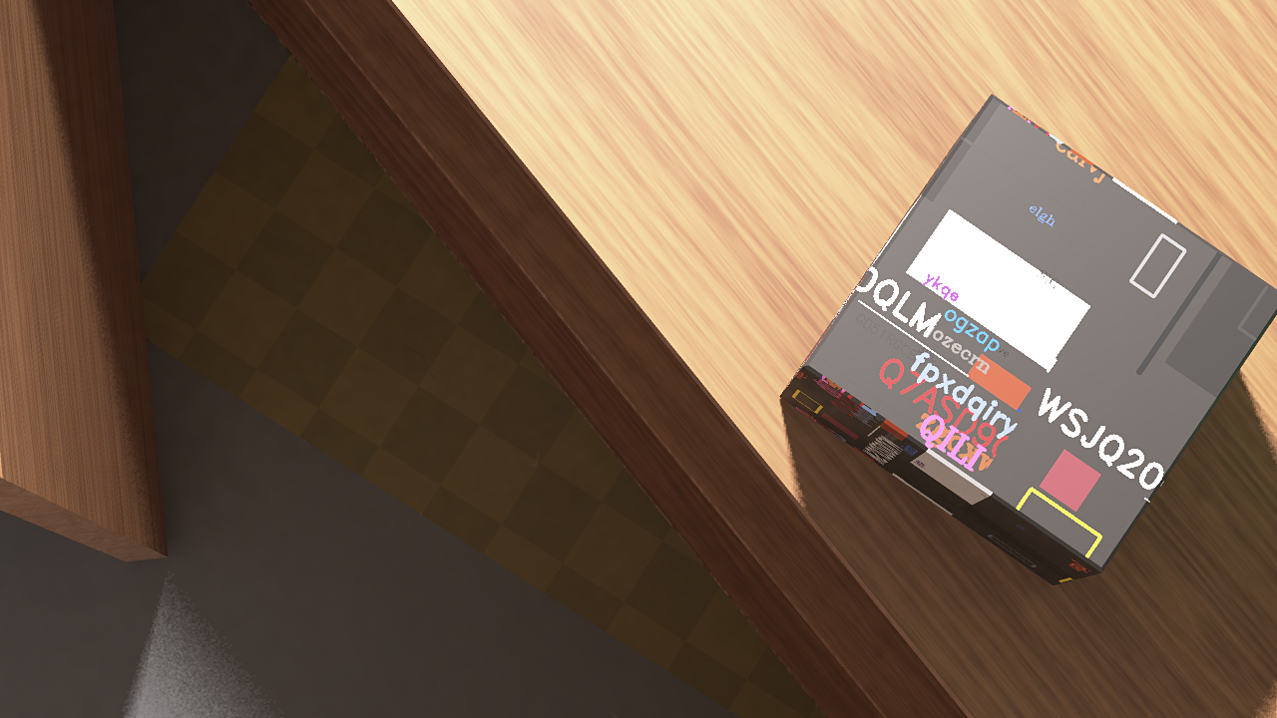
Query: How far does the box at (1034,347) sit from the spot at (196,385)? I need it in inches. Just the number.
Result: 20.8
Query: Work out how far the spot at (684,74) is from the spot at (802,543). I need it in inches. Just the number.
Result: 8.9
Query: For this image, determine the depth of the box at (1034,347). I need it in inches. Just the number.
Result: 31.0
